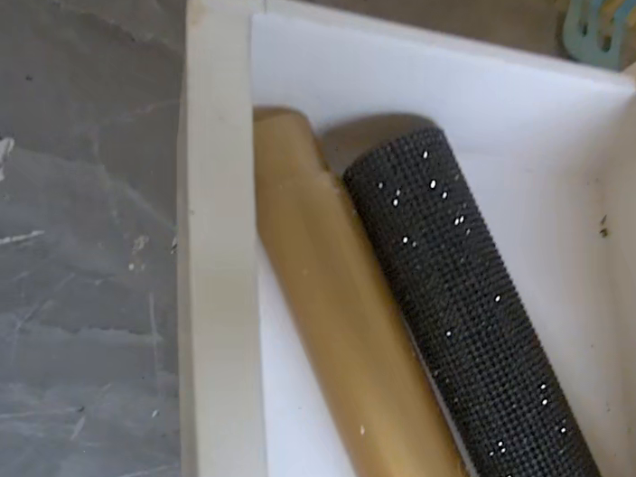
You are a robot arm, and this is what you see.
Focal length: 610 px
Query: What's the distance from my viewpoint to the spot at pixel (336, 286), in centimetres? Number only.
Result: 19
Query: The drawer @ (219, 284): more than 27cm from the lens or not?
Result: Nope
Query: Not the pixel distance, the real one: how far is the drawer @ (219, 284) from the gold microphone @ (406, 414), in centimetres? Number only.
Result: 7
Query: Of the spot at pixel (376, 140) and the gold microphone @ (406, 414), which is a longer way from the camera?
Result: spot at pixel (376, 140)
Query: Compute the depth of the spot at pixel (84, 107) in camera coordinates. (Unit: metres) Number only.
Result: 0.37
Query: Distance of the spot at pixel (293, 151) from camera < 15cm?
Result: Nope
